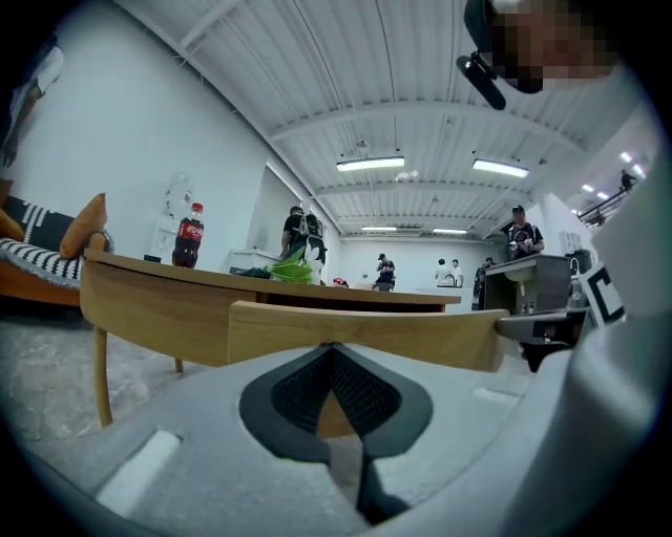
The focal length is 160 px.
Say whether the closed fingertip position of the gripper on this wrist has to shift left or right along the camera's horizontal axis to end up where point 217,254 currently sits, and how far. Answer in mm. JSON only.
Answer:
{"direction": "left", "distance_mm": 1465}

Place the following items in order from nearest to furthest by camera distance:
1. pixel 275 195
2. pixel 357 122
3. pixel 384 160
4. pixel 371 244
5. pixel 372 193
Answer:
pixel 357 122 → pixel 384 160 → pixel 275 195 → pixel 372 193 → pixel 371 244

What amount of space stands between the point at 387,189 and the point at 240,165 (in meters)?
3.018

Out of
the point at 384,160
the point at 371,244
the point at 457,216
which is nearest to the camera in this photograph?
the point at 384,160

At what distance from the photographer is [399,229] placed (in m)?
5.312

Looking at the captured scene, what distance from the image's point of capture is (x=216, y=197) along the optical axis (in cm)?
162.5

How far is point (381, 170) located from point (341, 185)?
1.089 meters

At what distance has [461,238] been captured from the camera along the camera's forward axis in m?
4.794

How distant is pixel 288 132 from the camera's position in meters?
1.991

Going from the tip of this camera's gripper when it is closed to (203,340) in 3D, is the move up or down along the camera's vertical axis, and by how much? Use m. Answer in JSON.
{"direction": "down", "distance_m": 0.039}

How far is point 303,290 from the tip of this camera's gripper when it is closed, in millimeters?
90

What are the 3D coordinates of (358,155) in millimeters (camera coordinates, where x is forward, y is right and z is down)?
(2659, 470, -2162)

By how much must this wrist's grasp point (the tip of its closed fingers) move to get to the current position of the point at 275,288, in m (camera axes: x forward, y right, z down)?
(0.065, -0.075, -0.029)

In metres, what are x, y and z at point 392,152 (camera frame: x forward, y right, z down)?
(2.469, 1.079, -2.149)

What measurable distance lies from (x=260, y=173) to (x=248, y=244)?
1.238 meters

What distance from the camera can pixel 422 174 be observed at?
286.7 centimetres

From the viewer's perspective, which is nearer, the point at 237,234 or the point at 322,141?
the point at 237,234

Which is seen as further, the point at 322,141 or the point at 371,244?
the point at 371,244

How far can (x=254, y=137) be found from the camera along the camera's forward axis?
6.579 ft

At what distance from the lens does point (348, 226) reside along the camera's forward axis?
574.9 cm

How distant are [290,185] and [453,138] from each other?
3.304 meters

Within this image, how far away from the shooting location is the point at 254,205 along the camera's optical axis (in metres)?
2.364

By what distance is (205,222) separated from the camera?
152.3 cm

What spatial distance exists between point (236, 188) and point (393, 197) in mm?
3723

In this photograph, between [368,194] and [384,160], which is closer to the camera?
[384,160]

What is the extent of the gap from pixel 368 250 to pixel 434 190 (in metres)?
3.188

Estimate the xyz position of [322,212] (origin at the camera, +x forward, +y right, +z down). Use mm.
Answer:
(4875, -358, -1769)
